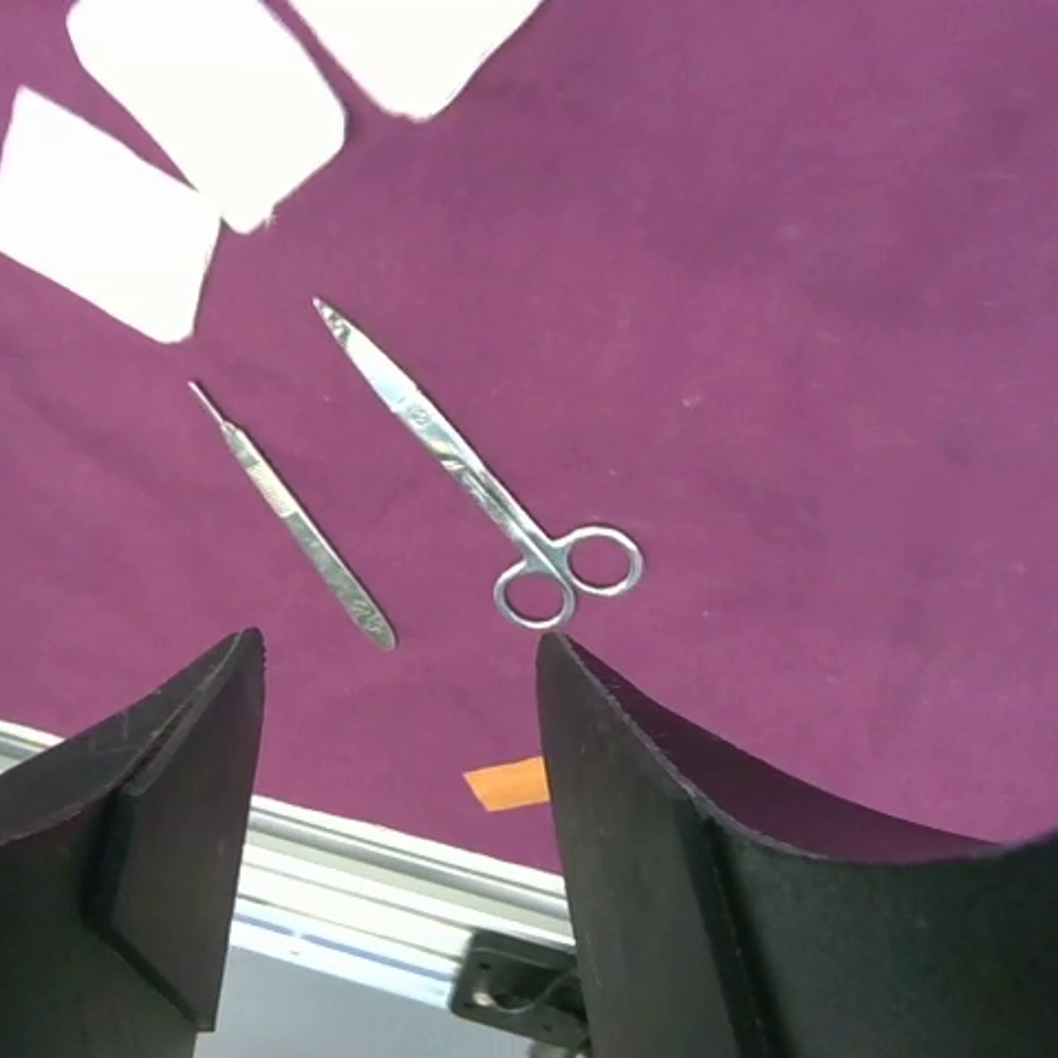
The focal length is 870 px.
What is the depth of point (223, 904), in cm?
11.7
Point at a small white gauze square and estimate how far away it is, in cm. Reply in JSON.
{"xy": [82, 210], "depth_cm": 25.3}
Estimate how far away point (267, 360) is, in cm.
26.9
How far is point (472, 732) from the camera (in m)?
0.34
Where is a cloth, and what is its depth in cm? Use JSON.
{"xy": [732, 270], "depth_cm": 22.5}
